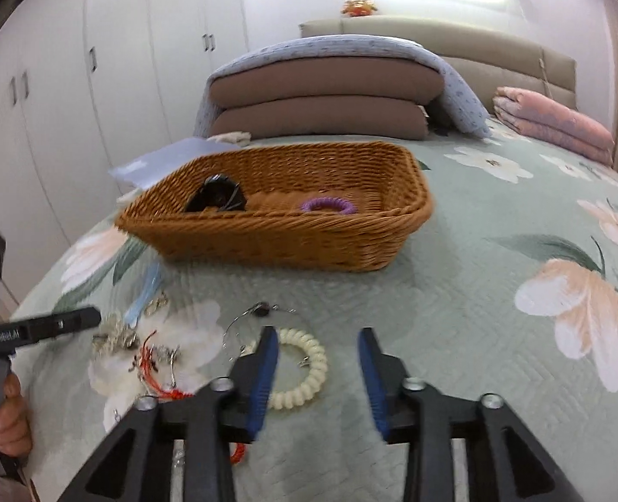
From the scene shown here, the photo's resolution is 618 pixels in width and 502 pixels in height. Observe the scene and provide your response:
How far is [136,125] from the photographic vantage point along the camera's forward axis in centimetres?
101.2

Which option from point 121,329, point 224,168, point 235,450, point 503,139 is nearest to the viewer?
point 235,450

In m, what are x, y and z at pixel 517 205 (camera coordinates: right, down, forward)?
(0.281, -0.067, 0.277)

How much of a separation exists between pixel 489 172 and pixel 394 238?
0.368 metres

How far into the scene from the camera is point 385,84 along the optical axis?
53.8 centimetres

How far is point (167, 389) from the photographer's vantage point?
13.9 cm

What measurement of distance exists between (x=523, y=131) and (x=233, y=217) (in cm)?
125.4

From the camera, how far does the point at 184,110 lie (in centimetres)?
128.9

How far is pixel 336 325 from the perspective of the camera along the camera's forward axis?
6.73 inches

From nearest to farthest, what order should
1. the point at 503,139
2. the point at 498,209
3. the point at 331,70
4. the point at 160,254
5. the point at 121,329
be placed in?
the point at 121,329 → the point at 160,254 → the point at 498,209 → the point at 331,70 → the point at 503,139

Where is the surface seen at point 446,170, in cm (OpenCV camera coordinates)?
(22.7, -13.8, 38.6)

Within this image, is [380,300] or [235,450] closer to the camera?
[235,450]

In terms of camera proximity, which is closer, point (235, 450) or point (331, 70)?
point (235, 450)

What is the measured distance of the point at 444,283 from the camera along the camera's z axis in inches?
7.36

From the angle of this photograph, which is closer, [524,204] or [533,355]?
[533,355]

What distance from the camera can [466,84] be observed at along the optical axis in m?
0.497

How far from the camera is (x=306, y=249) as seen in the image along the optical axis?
19.2 cm

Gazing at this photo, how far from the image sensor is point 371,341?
108 millimetres

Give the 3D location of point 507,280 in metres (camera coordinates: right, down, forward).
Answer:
(0.167, 0.022, 0.178)

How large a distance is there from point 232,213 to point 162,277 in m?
0.122

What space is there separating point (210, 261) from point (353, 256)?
0.454ft

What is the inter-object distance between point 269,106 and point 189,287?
23.34 inches

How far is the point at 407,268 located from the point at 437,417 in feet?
0.519
